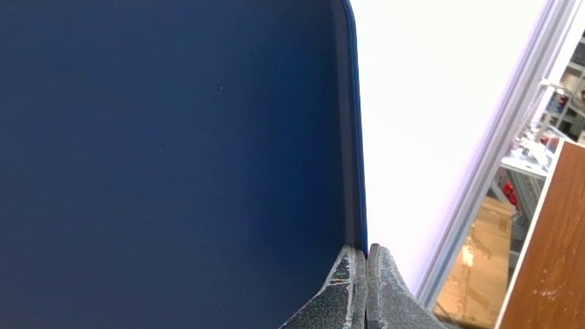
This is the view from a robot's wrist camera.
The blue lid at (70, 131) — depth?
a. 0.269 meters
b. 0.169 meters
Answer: b
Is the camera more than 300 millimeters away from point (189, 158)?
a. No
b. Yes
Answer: a
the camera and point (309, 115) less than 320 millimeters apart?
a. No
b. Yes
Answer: b
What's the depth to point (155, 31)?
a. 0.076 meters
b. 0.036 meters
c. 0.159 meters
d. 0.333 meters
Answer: c
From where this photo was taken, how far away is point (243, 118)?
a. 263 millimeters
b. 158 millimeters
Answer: b
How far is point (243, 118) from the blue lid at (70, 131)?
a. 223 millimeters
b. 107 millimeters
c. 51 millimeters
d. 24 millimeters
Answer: c
